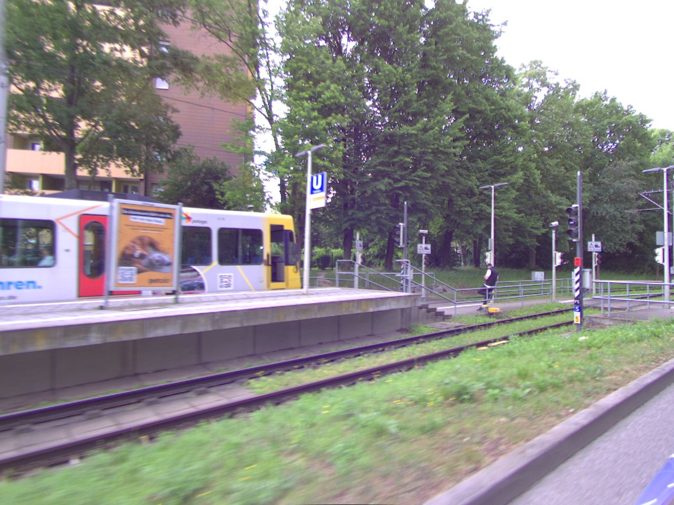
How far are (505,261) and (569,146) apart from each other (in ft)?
45.2

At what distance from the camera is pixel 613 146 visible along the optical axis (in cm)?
4335

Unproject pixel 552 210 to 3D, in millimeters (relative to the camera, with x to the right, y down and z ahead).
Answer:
(16574, -3097, 31582)

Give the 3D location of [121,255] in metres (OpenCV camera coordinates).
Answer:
(-4.54, 0.06, 8.96)

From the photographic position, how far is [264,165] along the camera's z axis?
21.4 meters

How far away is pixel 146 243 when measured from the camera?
928 centimetres

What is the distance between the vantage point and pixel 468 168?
101ft

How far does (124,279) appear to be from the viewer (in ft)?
29.5

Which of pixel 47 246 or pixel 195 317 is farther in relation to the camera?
pixel 47 246

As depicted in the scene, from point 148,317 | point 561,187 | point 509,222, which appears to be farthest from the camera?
point 561,187

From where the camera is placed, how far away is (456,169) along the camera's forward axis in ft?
104

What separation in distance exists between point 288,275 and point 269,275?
77cm

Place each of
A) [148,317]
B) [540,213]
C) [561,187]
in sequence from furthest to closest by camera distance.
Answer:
[561,187] → [540,213] → [148,317]

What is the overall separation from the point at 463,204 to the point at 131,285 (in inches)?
851

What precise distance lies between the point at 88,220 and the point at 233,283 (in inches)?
166

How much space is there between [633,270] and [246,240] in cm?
4526

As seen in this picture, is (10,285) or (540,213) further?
(540,213)

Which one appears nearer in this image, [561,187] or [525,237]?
[525,237]

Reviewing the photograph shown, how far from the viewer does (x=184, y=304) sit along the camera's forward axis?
907 centimetres

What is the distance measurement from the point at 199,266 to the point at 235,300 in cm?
343

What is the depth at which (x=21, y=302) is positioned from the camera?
9.58 metres

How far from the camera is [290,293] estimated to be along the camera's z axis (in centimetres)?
1148

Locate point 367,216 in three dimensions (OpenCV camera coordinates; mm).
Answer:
(1793, -1957, 23898)
